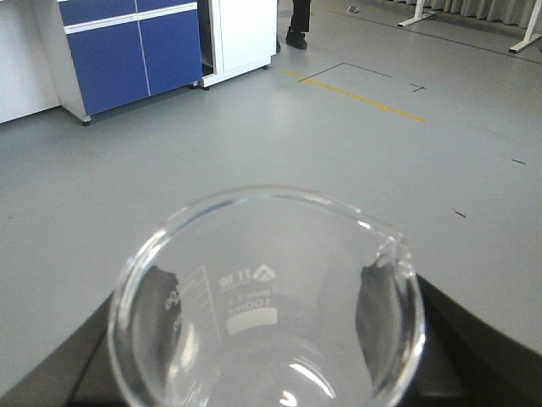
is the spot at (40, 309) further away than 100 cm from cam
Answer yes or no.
Yes

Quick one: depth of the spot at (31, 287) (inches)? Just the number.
56.2

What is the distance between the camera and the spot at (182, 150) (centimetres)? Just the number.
216.6

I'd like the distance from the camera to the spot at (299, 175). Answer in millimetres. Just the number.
1993

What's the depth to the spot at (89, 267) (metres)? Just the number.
1.503

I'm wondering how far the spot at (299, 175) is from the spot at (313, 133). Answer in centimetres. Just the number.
43.8

